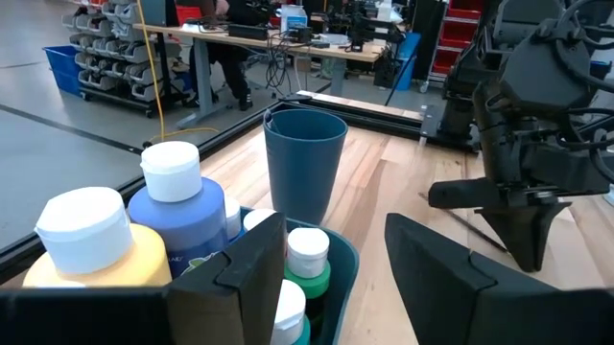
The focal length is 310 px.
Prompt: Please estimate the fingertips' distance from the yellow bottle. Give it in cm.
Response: 8.6 cm

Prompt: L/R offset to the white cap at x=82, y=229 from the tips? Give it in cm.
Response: left by 8.7 cm

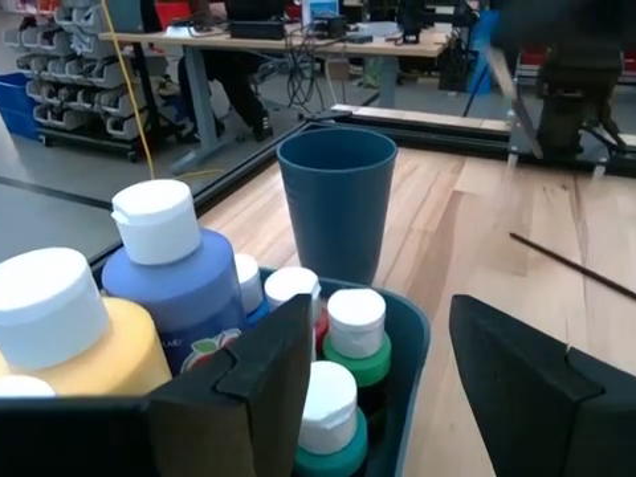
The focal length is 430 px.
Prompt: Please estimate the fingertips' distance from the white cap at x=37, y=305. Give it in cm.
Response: 8.6 cm

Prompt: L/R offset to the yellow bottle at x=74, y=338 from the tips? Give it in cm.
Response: left by 8.3 cm

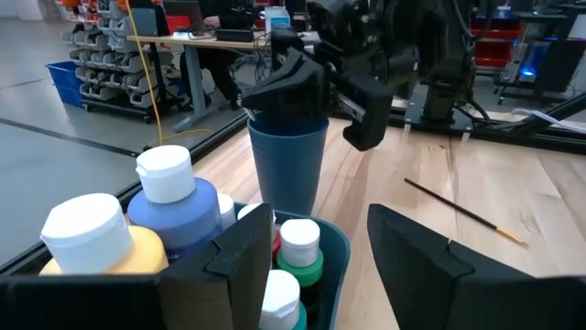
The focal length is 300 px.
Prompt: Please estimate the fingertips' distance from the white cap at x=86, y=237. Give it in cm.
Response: 8.7 cm

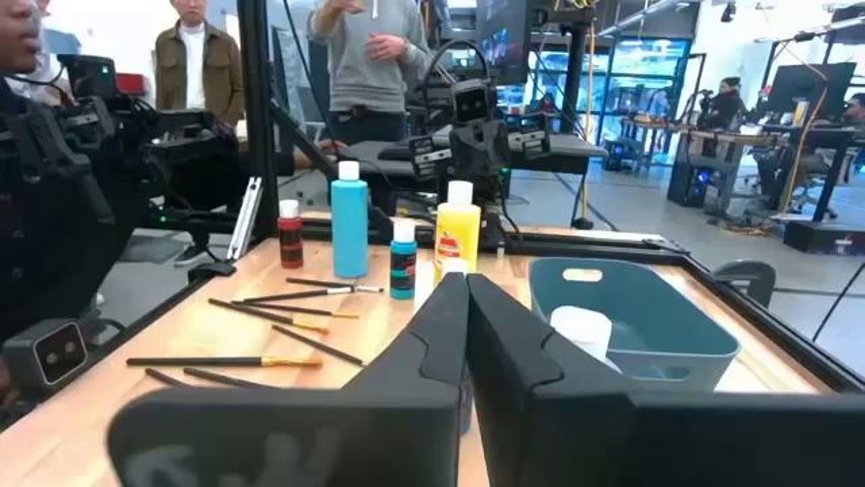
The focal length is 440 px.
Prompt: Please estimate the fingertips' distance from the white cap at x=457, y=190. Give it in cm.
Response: 39.7 cm

